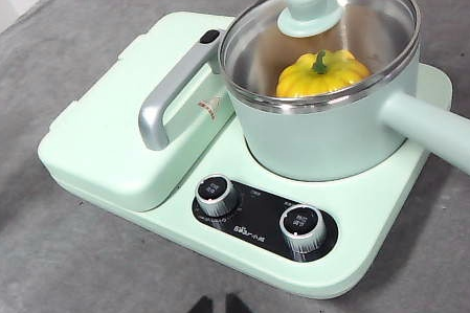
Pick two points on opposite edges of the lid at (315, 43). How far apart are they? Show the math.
Physical span ~ 15.5 cm
Opposite edges: (222, 43), (418, 43)
Apparent span = 418 - 222 = 196 px
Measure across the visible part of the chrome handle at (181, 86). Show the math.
Physical span ~ 13.2 cm
Opposite edges: (143, 139), (222, 30)
Apparent span = sqrt((222 - 143)**2 + (139 - 30)**2) = 135 px
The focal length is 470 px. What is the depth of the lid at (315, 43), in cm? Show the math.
Depth = focal length * physical span / apparent span = 470 * 15.5 / 196 = 37.2 cm
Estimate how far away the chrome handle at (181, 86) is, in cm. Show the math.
Depth = focal length * physical span / apparent span = 470 * 13.2 / 135 = 46.0 cm
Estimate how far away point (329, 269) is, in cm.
34.7
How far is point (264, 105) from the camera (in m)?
0.35
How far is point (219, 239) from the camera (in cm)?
39.4
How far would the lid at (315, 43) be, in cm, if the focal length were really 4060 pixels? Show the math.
Depth = focal length * physical span / apparent span = 4060 * 15.5 / 196 = 321.1 cm
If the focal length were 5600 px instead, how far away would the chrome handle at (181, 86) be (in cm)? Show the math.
Depth = focal length * physical span / apparent span = 5600 * 13.2 / 135 = 547.6 cm
